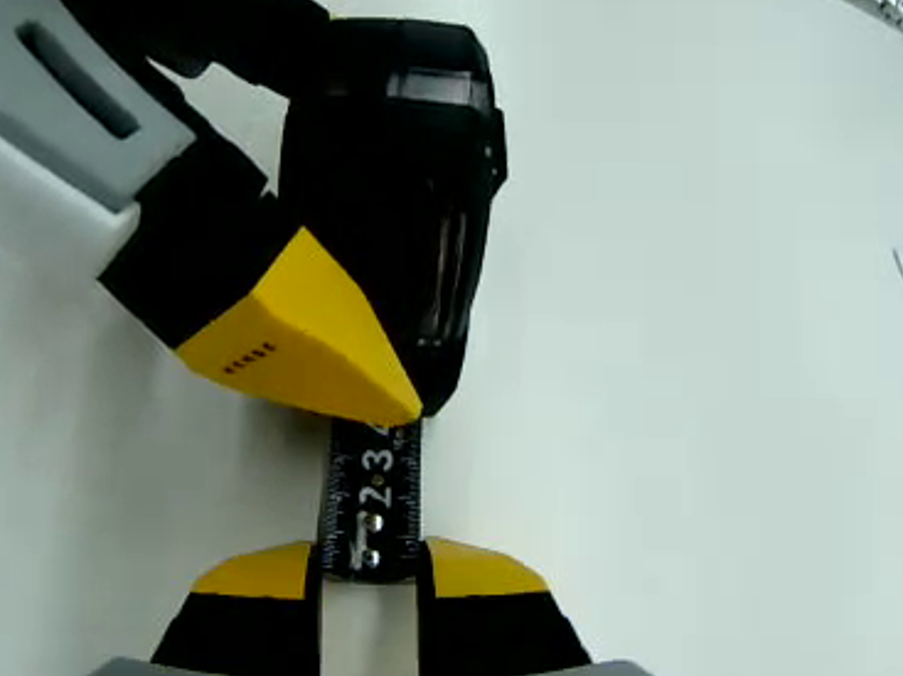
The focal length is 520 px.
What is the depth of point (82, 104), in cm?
6.7
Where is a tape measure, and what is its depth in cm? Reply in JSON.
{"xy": [370, 519], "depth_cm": 11.3}
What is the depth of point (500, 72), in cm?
23.4
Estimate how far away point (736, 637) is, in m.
0.101
